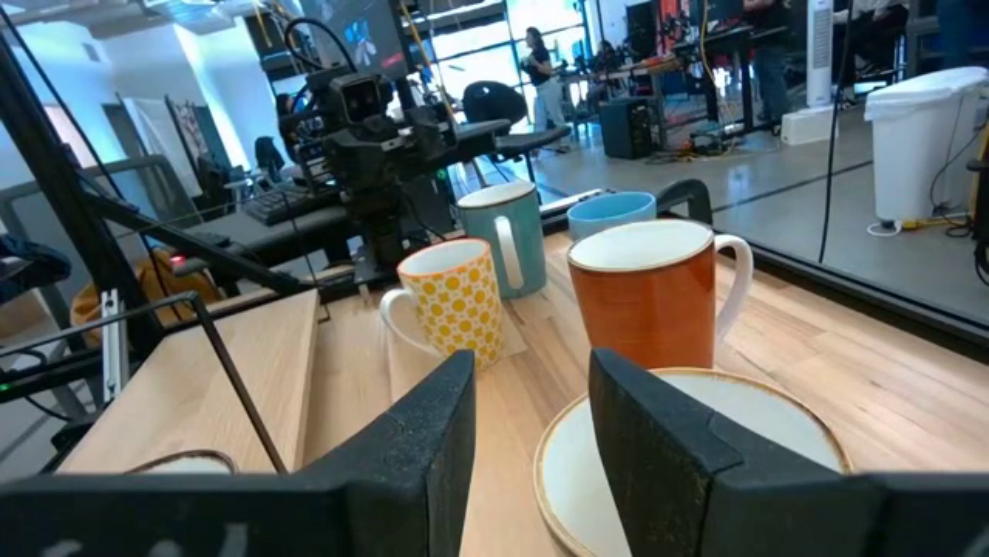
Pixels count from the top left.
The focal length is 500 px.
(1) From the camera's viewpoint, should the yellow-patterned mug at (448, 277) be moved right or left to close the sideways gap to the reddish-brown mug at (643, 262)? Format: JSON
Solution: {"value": "right"}
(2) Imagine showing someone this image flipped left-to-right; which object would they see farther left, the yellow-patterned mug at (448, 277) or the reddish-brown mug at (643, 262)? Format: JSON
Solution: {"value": "the reddish-brown mug"}
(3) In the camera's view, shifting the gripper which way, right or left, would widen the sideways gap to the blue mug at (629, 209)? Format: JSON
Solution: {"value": "left"}
